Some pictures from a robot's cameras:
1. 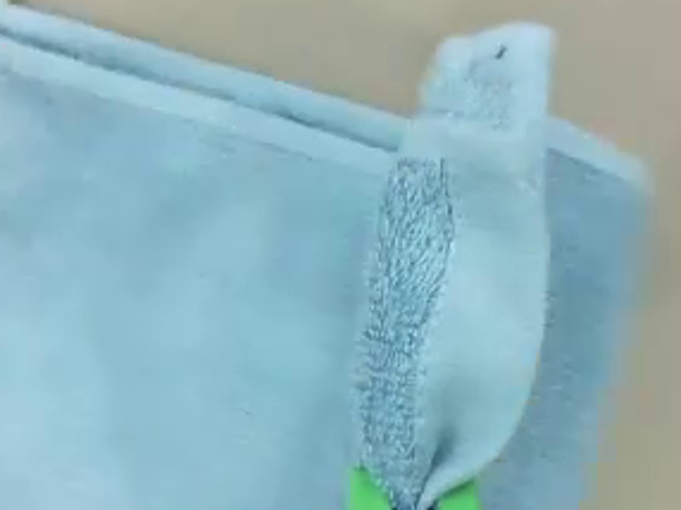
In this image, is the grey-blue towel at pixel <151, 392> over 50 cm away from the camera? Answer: Nope
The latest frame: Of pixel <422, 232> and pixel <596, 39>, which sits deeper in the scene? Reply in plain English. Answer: Pixel <596, 39> is deeper.
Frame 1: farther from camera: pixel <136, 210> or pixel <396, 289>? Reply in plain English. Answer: pixel <136, 210>
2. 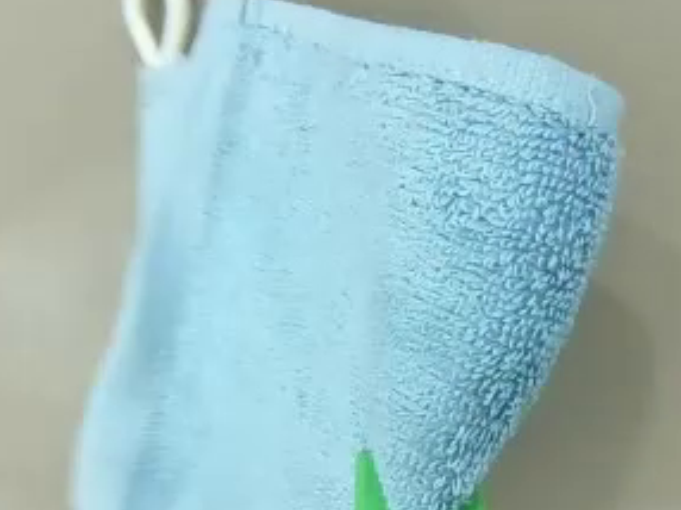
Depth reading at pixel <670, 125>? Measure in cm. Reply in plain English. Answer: It's 21.2 cm away.
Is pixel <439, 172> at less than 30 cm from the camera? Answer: Yep
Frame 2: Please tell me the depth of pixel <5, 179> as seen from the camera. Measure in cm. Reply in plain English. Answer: I'd estimate 29.0 cm.
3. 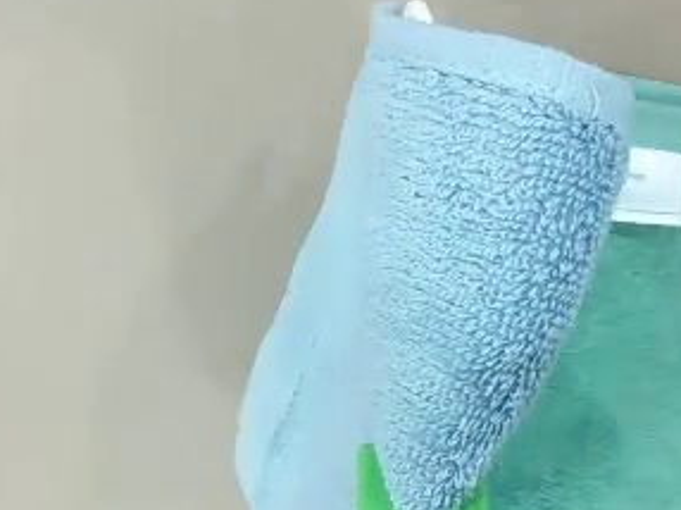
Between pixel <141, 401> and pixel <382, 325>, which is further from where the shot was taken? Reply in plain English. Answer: Pixel <141, 401>, it's more distant.
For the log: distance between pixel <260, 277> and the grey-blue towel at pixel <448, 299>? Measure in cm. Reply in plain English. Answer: I'd say 21.1 cm.
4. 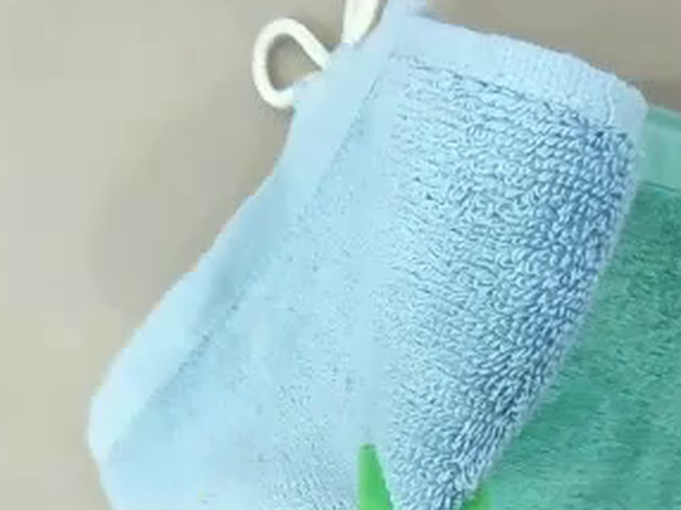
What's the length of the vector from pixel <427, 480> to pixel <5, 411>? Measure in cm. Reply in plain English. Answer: Close to 27.5 cm.
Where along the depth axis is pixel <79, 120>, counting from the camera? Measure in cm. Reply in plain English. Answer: Maybe 32.2 cm.
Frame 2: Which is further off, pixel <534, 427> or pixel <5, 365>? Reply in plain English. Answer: Pixel <5, 365> is further away.
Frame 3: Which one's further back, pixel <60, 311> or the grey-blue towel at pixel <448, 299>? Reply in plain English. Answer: Pixel <60, 311> is further.
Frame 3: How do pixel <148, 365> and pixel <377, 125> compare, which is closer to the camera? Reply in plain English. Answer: Should be pixel <377, 125>.
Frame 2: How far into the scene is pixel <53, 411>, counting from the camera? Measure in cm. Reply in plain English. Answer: Roughly 30.5 cm.
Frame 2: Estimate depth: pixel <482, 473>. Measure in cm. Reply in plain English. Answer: Looks like 13.1 cm.
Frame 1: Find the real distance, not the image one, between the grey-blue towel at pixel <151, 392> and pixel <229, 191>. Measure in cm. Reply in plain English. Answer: approx 6.0 cm
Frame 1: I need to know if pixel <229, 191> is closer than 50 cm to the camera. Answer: Yep
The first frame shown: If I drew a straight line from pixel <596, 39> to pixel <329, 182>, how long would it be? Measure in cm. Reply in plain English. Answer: It comes to 8.9 cm.
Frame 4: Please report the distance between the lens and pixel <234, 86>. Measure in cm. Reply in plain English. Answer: Around 30.7 cm.
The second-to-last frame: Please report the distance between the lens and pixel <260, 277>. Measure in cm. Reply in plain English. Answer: I'd say 33.3 cm.
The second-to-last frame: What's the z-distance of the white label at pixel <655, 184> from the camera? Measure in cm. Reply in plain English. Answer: I'd say 29.9 cm.
